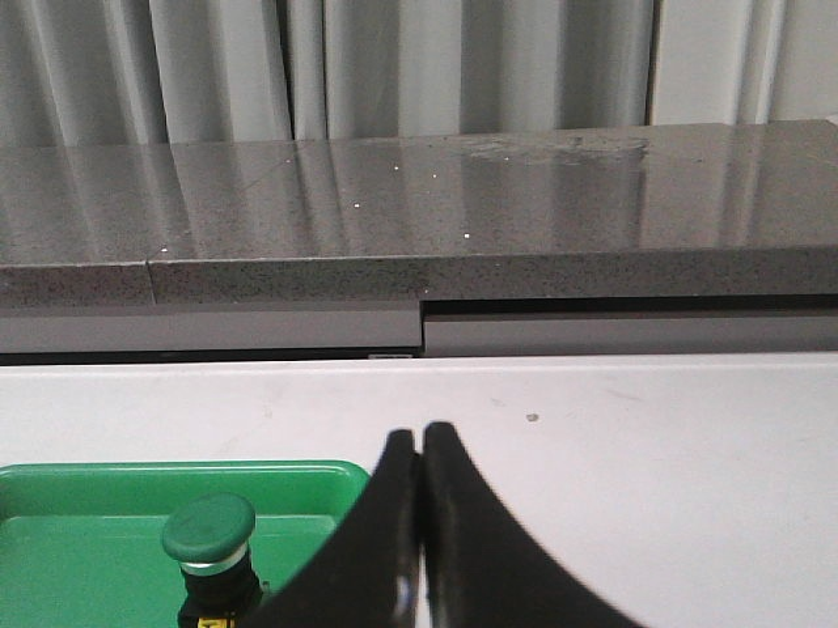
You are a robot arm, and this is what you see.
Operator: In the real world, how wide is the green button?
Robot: Edge to edge, the green button spans 3.7 cm.
